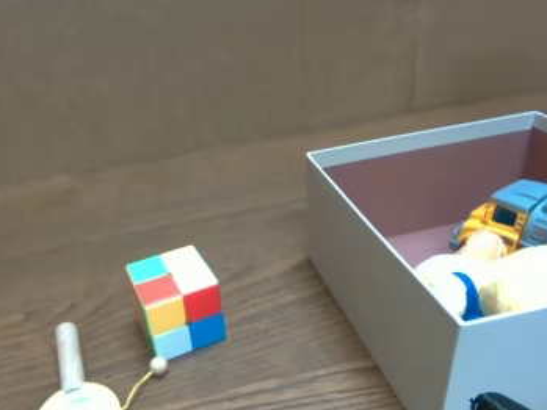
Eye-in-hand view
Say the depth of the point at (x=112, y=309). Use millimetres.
372
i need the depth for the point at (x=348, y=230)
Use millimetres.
320
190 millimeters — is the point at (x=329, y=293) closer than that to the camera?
no
